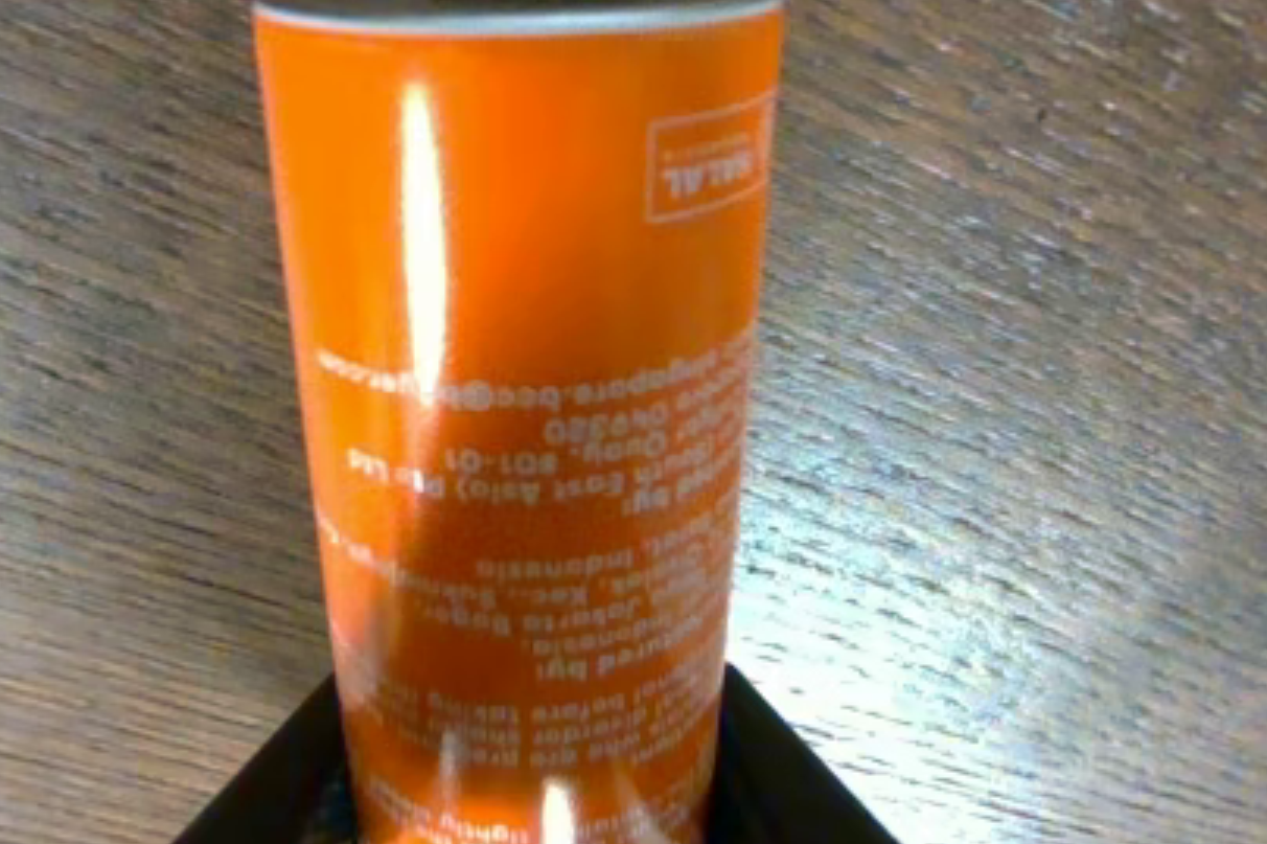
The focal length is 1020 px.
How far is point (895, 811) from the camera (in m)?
0.110
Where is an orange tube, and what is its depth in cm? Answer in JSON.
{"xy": [522, 101], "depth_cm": 5.0}
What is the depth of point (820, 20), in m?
0.075
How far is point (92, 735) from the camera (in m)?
0.102
